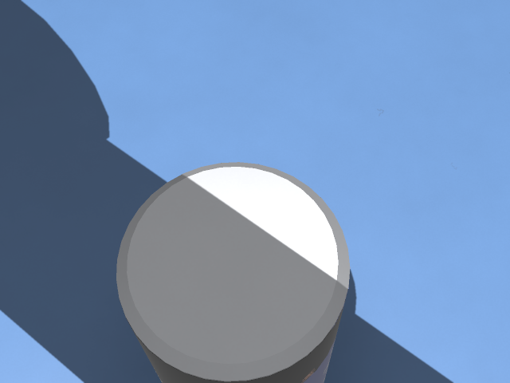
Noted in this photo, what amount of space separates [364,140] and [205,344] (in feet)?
0.62

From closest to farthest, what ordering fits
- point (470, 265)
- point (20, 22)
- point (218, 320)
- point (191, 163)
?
1. point (218, 320)
2. point (470, 265)
3. point (191, 163)
4. point (20, 22)

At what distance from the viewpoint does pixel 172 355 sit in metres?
0.22

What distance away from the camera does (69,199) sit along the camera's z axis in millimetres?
369

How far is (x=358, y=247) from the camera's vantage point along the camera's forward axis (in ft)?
1.16

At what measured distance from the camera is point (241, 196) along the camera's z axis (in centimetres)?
24.4

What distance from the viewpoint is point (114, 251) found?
0.36m

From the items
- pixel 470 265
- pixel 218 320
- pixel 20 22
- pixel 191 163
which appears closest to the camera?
pixel 218 320

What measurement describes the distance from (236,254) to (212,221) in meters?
0.01

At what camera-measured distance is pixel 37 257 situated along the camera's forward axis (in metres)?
0.35

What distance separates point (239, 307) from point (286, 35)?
0.22 m

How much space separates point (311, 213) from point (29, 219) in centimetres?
17.8

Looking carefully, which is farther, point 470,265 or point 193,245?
point 470,265

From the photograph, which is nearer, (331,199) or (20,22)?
(331,199)

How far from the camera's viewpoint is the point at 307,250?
0.23 metres

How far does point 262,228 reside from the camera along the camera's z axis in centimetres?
23.9

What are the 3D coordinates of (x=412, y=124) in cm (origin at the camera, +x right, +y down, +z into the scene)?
(8.1, -3.4, 38.5)

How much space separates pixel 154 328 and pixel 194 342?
1.3 centimetres

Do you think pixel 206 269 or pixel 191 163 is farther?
pixel 191 163

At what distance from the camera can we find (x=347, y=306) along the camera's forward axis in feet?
1.12

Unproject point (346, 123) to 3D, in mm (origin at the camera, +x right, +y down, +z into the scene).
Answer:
(47, -35, 386)

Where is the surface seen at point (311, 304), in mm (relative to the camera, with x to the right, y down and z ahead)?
(17, 34, 227)

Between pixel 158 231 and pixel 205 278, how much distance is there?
0.073ft
